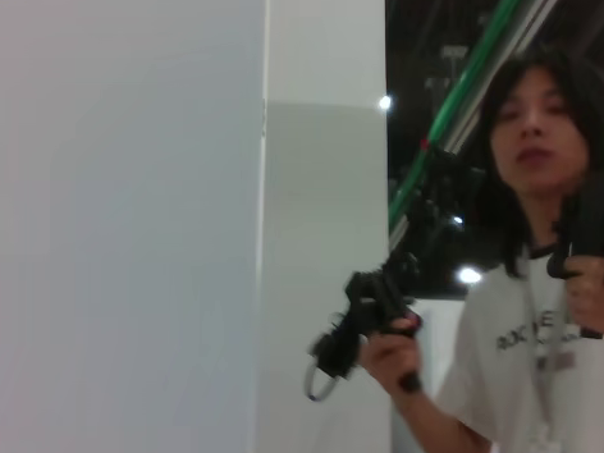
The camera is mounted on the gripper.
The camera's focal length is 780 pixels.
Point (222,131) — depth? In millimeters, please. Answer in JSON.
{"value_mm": 860}
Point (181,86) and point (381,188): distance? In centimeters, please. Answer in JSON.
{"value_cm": 126.2}
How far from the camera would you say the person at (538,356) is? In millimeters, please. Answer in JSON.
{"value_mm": 1108}
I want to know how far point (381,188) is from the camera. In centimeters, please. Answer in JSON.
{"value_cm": 208.0}
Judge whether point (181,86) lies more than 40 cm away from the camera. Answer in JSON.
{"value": true}
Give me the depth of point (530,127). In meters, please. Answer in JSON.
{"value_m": 1.169}
